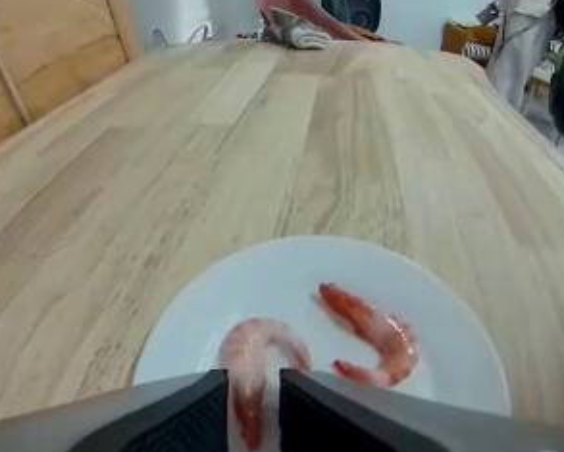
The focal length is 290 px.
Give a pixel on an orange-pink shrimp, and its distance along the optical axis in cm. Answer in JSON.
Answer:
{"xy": [374, 339], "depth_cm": 12.1}

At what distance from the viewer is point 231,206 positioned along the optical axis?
0.640 feet

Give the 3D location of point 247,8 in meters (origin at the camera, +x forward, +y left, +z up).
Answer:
(2.108, 0.271, 1.838)

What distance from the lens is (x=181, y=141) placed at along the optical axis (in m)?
0.27

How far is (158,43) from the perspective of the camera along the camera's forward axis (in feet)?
3.67

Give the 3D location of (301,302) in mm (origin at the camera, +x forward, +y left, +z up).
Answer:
(136, -9, -37)

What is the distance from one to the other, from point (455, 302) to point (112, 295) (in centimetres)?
17.9

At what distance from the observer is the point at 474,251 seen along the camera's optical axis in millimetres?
163

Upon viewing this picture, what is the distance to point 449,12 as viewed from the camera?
3023mm

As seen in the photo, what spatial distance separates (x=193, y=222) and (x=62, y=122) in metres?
0.33

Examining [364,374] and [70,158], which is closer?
[364,374]

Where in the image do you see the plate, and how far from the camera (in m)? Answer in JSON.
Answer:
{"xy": [462, 347], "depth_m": 0.114}

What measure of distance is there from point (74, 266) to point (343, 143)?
23.4cm

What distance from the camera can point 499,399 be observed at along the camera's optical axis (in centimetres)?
9.6

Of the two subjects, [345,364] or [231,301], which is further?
[231,301]

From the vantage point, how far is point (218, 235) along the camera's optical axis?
0.18m

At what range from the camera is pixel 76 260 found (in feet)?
0.53

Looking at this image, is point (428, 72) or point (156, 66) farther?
point (156, 66)

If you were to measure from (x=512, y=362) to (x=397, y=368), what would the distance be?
63 millimetres
